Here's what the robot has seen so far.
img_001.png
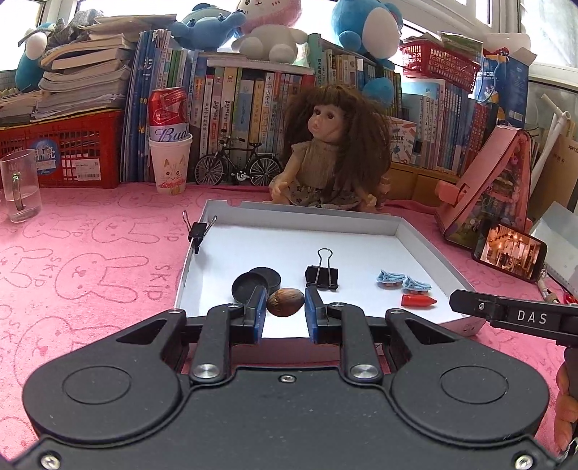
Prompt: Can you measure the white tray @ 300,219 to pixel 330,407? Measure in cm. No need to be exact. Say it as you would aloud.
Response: thirty-four centimetres

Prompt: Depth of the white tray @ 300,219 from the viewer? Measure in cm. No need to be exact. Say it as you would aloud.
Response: thirty-eight centimetres

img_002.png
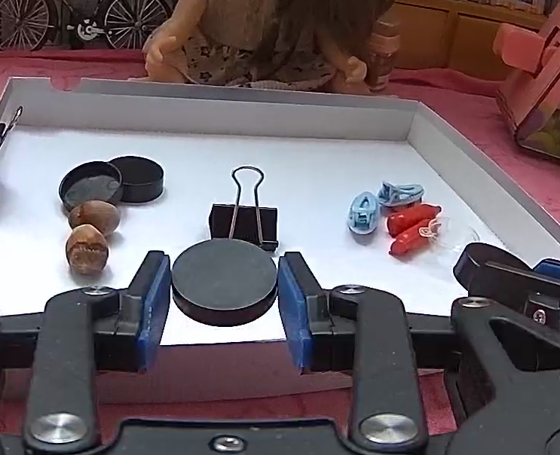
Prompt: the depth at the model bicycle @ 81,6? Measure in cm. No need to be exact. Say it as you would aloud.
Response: forty-seven centimetres

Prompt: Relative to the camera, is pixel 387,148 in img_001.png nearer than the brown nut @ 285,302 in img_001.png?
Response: nope

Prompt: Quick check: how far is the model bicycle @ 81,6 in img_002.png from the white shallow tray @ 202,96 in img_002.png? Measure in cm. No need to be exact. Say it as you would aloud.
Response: twenty centimetres

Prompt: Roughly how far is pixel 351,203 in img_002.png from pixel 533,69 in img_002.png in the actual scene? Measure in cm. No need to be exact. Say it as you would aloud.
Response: twenty-six centimetres

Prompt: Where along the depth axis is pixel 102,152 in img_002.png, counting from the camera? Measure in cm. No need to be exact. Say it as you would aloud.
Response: thirty-three centimetres

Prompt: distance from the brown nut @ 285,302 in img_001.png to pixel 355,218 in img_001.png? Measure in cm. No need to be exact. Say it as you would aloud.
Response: twenty-eight centimetres

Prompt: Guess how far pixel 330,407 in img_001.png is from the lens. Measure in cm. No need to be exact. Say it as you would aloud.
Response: five centimetres

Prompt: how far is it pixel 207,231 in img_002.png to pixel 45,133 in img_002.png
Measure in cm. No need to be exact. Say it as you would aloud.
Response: fourteen centimetres

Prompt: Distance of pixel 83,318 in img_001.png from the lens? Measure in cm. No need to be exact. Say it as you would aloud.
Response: eighteen centimetres

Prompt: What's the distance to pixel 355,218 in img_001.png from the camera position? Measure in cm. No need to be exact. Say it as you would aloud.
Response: forty centimetres

